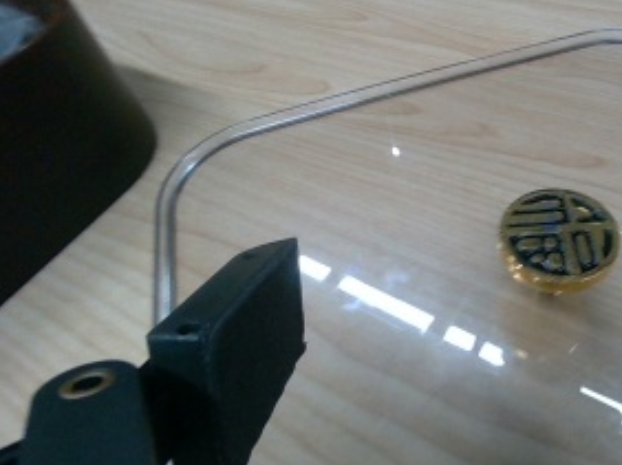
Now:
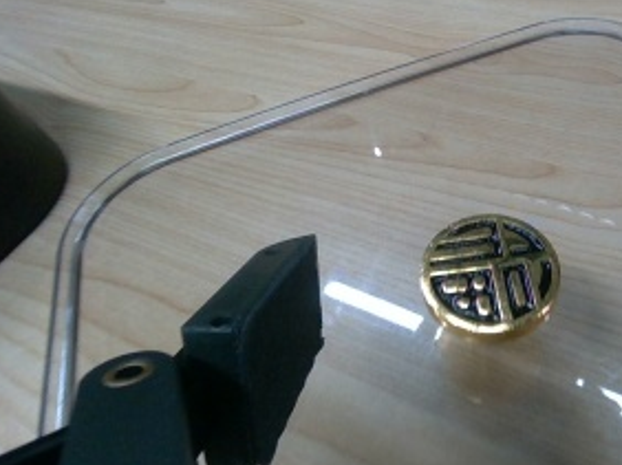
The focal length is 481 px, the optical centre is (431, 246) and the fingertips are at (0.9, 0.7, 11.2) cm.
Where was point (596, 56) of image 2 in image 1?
out of view
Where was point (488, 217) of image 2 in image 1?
[557, 190]
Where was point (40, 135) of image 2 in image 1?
[132, 102]
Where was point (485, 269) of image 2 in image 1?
[556, 232]
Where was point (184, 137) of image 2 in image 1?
[261, 115]
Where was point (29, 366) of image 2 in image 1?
[134, 302]
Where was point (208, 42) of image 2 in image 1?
[279, 31]
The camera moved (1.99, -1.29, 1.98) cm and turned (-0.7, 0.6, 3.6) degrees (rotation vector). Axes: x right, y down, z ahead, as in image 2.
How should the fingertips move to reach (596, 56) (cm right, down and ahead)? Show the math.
Same point in image 1: out of view, so can't triangulate
Depth ≈ 20.8 cm
Right of the camera = (x − centre x) × depth / focal length = (596 − 431) × 20.8 / 481 = 7.1 cm
Down from the camera = (y − centre y) × depth / focal length = (56 − 246) × 20.8 / 481 = -8.2 cm
Offset = (right, down, depth) − fingertips = (7.1, -8.2, 20.8) − (0.9, 0.7, 11.2) = (6.2, -8.9, 9.6) cm
Between the fingers? no
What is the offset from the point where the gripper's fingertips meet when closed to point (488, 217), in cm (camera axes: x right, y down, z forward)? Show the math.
Same point in image 1: (557, 190)
Lens distortion: small
Without the rotation = (557, 190) rotated by (0.7, -0.6, -3.6) degrees = (548, 177)
Parallax in x = 548 − 488 = 60 px
Pixels from centre = 548 − 431 = 117 px
Depth = (focal length × move right − pixels from centre × move ahead) / parallax = (481 × 1.99 − 117 × 1.98) / 60 = (957.19 − 231.66) / 60 = 725.53 / 60 = 12.1 cm
Right of the camera = (x − centre x) × depth / focal length = (488 − 431) × 12.1 / 481 = 1.4 cm
Down from the camera = (y − centre y) × depth / focal length = (217 − 246) × 12.1 / 481 = -0.7 cm
Offset = (right, down, depth) − fingertips = (1.4, -0.7, 12.1) − (0.9, 0.7, 11.2) = (0.5, -1.4, 0.9) cm
Between the fingers? maybe
